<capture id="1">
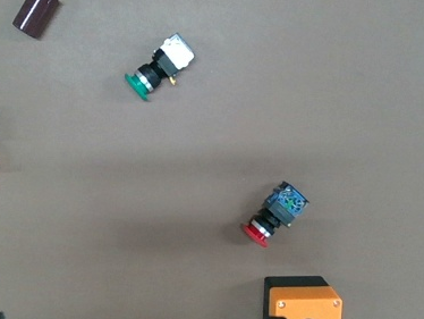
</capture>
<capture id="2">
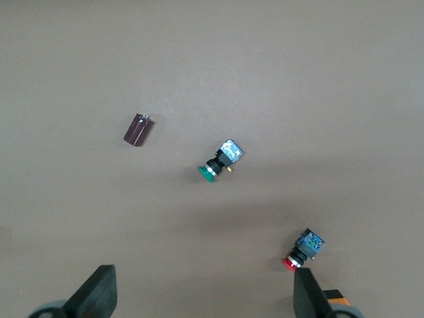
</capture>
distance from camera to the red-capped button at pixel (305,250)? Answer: 20.7 inches
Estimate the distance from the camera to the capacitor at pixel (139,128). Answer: 20.5 inches
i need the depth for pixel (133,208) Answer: 22.0 inches
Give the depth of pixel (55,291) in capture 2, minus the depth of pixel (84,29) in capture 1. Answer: 3.4 inches
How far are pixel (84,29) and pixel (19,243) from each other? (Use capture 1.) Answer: 10.9 inches
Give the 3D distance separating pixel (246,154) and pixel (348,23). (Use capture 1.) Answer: 7.6 inches
